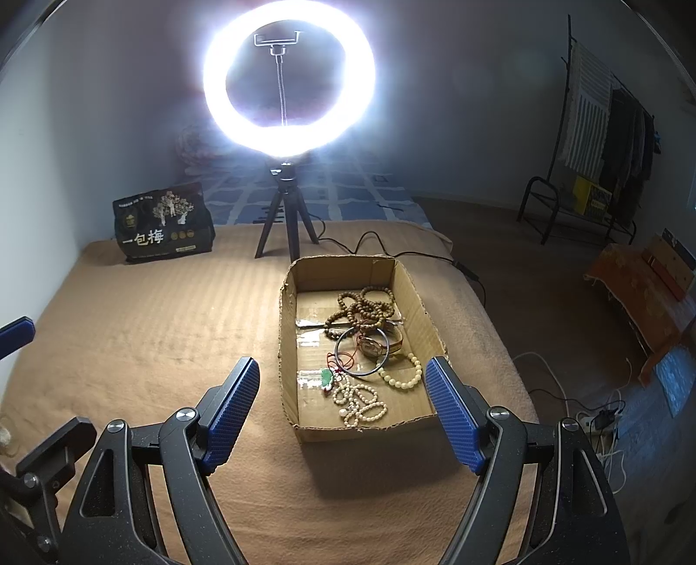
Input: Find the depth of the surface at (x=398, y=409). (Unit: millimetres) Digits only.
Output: 278
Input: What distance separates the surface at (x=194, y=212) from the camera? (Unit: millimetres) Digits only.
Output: 472
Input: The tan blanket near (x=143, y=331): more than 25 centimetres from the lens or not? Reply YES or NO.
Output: YES.
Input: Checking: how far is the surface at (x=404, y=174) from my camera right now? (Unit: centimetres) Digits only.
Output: 164.1
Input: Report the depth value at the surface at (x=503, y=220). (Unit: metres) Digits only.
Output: 1.592
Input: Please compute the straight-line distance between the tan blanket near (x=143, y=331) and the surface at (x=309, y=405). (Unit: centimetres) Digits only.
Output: 30.1
